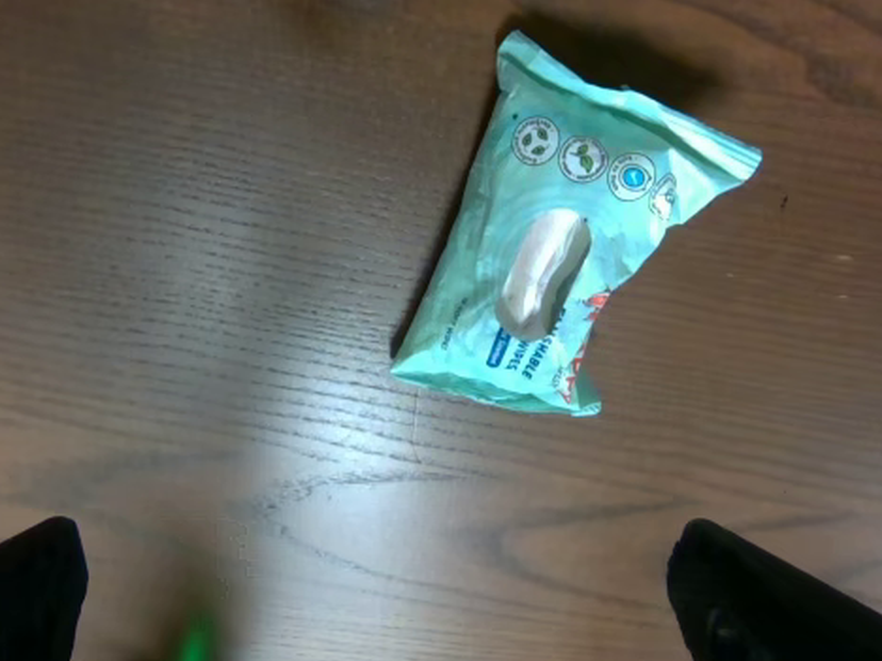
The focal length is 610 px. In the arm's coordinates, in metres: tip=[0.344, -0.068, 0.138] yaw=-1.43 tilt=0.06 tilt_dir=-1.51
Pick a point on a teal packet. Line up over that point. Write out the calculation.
Teal packet: pixel (600, 166)
Going straight down, the gripper lands at: (349, 248)
Offset right in the image: about 0.074 m
Offset up in the image: about 0.038 m
Image right, in the arm's axes = (cos(yaw), sin(yaw)) = (cos(-1.43), sin(-1.43)) = (0.140, -0.990)
Image up, in the arm's axes = (-sin(yaw), cos(yaw)) = (0.990, 0.140)
Move = offset right * image right + offset up * image up = 0.074 * (0.140, -0.990) + 0.038 * (0.990, 0.140) = (0.048, -0.068) m
New position = tip + move = (0.344, -0.068) + (0.048, -0.068) = (0.392, -0.136) m
Distance to move = sqrt(0.048^2 + (-0.068)^2) = 0.083 m
Already lined up (within 0.02 m)? 0.083 >= 0.02, so no
